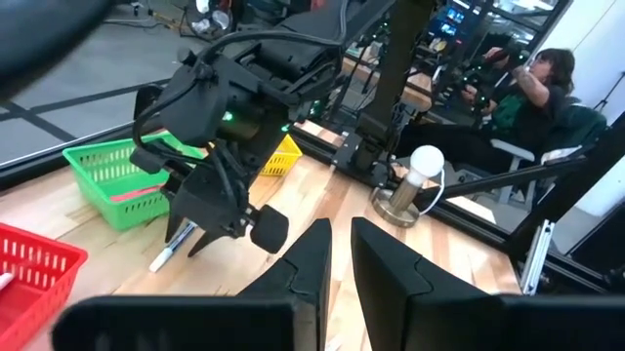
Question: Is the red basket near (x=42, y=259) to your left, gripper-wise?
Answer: yes

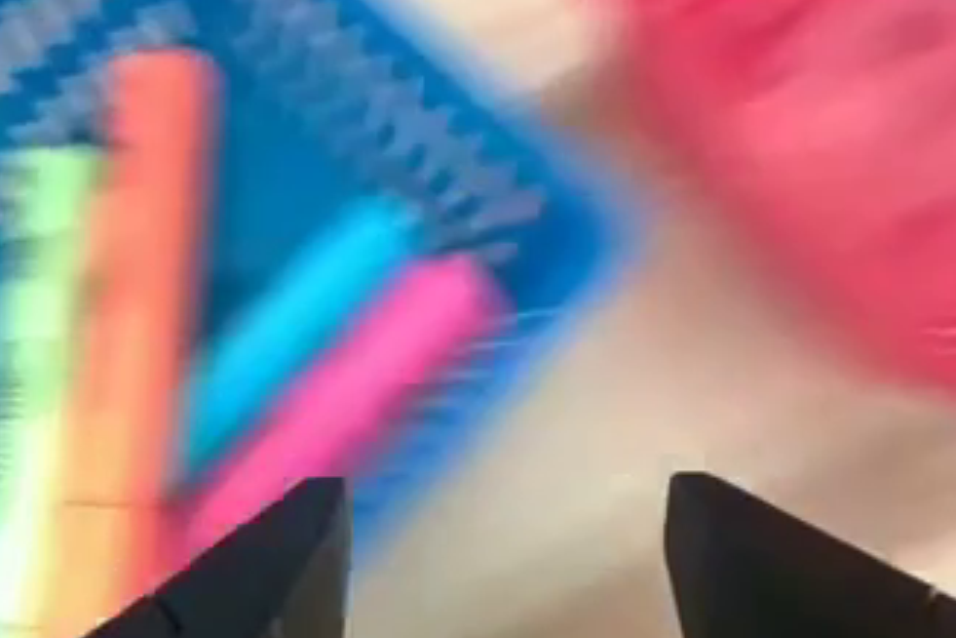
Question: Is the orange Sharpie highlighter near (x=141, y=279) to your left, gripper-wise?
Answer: yes

